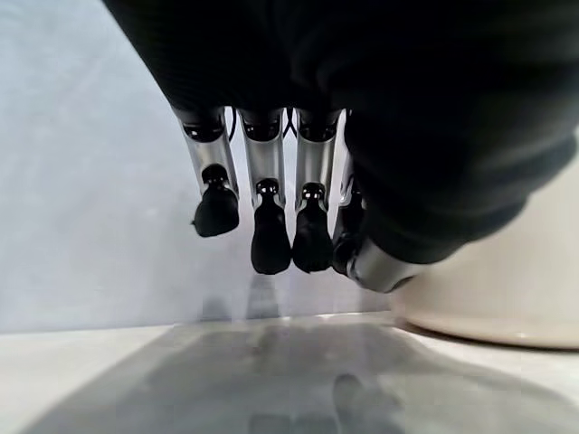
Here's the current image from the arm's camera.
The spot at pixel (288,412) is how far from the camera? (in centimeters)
Roughly 6.9 centimetres
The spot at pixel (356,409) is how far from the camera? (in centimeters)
Roughly 7.0 centimetres
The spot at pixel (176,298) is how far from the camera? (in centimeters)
Roughly 13.2 centimetres
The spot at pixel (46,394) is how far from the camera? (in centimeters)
Roughly 7.3 centimetres
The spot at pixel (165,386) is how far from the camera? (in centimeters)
Roughly 7.7 centimetres
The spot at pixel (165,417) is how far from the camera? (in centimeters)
Roughly 6.5 centimetres
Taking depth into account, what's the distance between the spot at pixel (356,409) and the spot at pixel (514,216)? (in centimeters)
Roughly 6.4 centimetres
